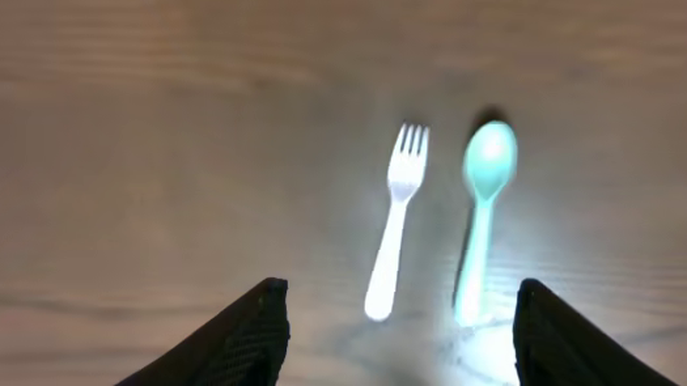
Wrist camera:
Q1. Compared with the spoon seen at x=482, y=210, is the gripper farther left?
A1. Yes

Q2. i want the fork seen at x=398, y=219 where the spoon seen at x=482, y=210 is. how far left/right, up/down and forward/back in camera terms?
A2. 59 millimetres right; 8 millimetres up; 10 millimetres back

